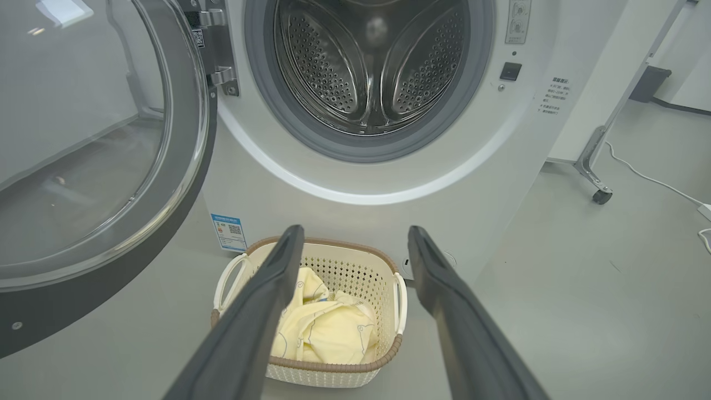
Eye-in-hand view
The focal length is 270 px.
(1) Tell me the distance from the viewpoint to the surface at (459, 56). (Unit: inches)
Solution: That's 14.0 inches.
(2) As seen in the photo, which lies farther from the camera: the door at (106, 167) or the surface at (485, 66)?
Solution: I'd go with the surface at (485, 66).
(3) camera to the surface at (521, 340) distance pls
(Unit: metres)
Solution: 0.537 metres or so.
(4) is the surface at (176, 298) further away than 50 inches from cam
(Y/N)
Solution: N.
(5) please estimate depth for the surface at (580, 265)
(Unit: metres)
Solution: Roughly 0.720 metres from the viewpoint.
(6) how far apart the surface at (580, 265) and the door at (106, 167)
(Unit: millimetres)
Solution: Around 999 millimetres, point to point.
